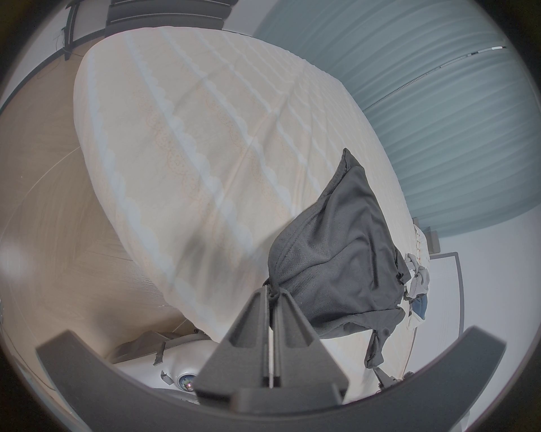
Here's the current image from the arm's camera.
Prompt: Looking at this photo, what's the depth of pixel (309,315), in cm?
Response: 15.4

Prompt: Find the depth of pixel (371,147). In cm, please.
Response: 56.5

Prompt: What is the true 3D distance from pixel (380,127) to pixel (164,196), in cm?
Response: 169.8

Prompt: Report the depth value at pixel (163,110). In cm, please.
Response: 11.2

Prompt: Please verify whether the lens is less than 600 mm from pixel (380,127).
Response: No.

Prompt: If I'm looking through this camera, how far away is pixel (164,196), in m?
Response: 0.106

